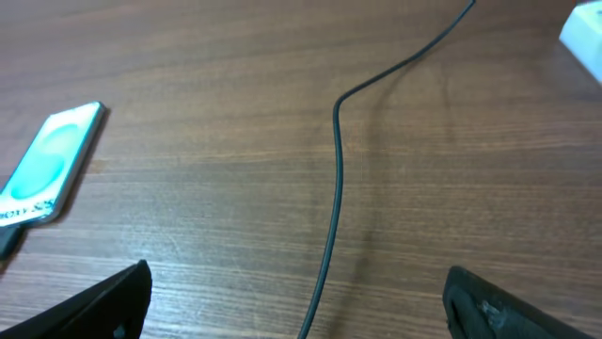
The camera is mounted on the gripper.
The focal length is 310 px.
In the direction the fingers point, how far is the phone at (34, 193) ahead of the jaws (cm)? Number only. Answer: 14.8
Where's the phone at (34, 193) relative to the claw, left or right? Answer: left
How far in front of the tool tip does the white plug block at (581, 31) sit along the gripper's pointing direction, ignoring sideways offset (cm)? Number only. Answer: 17.4
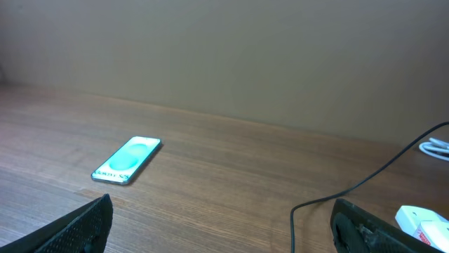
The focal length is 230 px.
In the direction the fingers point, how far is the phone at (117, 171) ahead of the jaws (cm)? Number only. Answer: 24.7
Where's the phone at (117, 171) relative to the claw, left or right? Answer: left
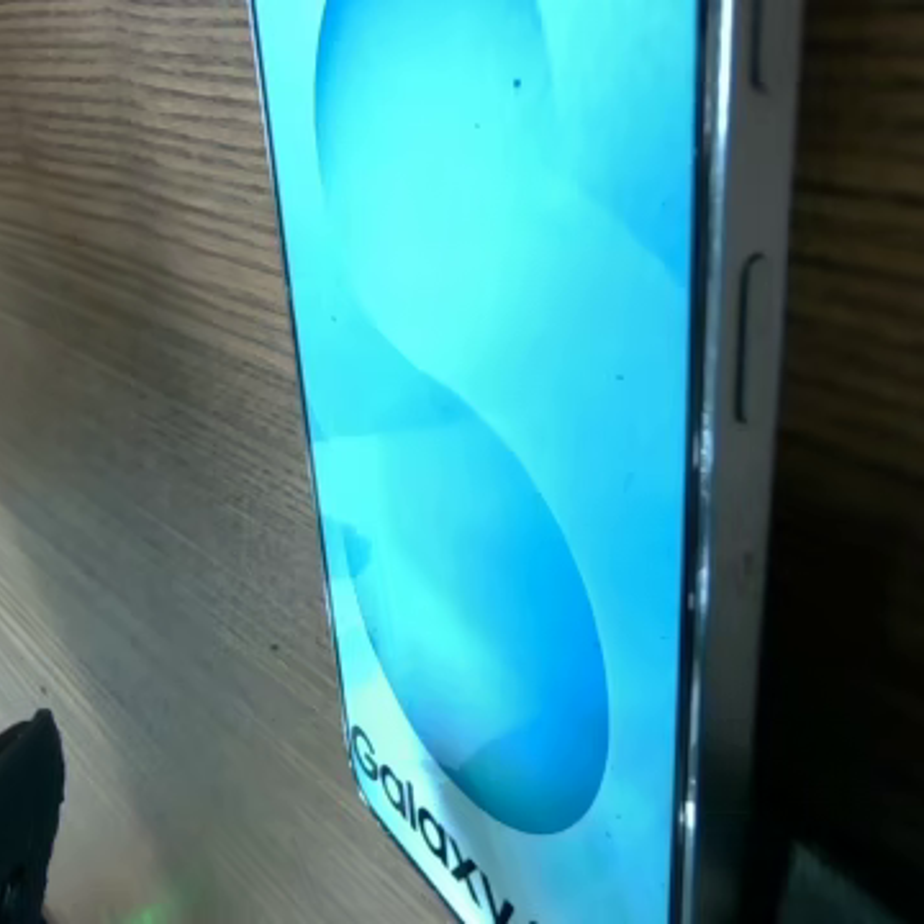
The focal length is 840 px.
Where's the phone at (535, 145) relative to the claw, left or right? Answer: right
